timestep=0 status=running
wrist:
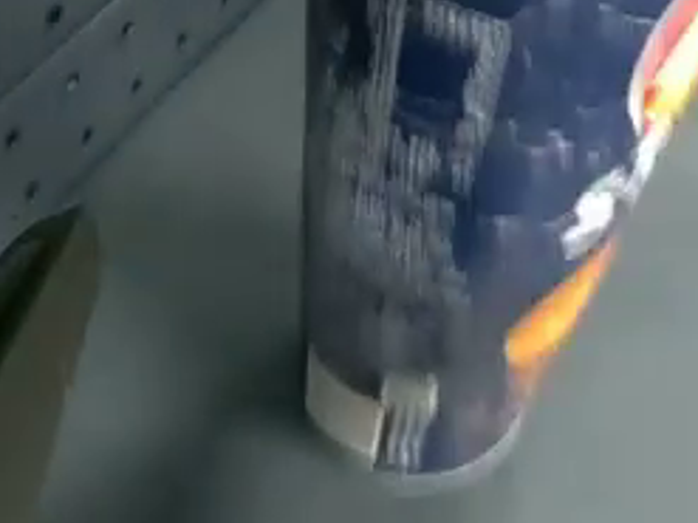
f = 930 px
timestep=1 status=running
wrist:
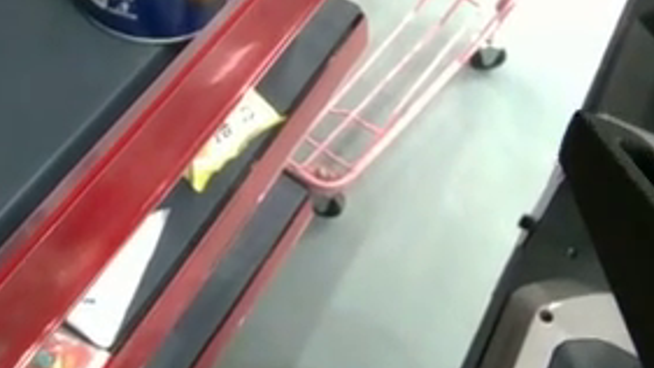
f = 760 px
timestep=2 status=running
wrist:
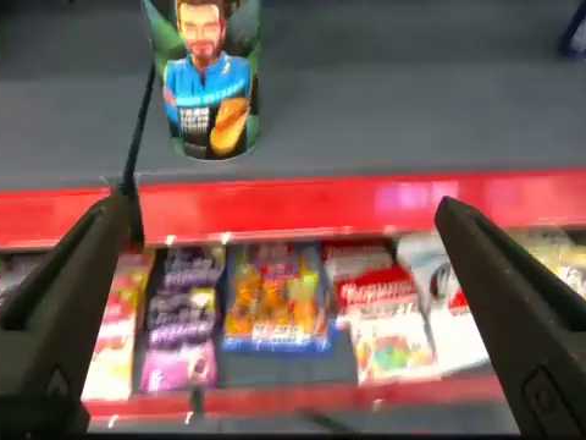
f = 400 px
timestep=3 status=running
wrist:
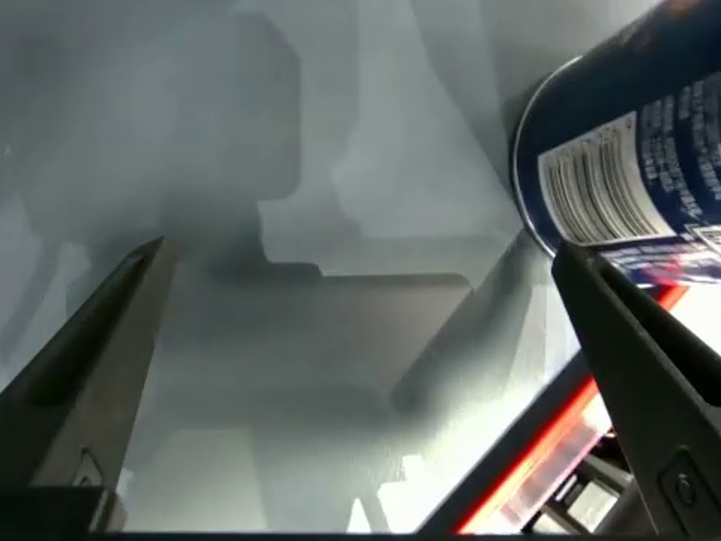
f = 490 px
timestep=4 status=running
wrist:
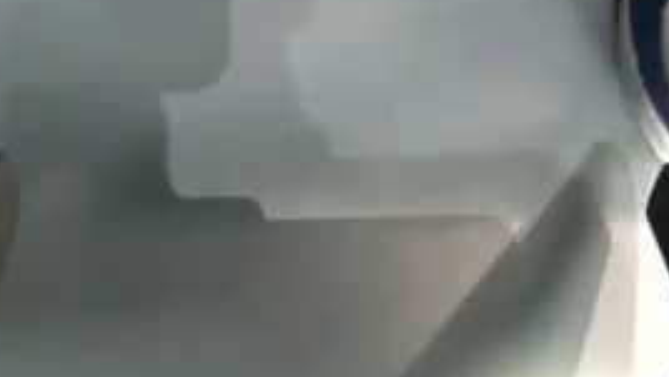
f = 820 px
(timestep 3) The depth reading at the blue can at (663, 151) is 9.8 cm.
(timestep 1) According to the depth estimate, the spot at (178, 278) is 69.4 cm from the camera.
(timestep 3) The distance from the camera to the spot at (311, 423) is 13.6 cm.
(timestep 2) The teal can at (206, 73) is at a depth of 22.1 cm.
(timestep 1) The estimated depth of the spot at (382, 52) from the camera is 159.4 cm.
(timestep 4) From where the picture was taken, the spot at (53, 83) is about 13.6 cm away.
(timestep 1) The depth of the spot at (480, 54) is 169.8 cm.
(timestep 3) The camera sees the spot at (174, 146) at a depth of 13.5 cm.
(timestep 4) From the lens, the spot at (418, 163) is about 14.4 cm away.
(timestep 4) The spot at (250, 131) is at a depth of 14.0 cm.
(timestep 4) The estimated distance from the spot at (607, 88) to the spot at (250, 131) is 6.3 cm.
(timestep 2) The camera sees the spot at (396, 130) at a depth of 30.3 cm.
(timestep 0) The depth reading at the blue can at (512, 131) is 13.2 cm.
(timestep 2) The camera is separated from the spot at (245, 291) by 62.1 cm.
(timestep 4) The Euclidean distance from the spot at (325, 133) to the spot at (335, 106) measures 0.5 cm.
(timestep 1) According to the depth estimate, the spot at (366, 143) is 143.9 cm from the camera.
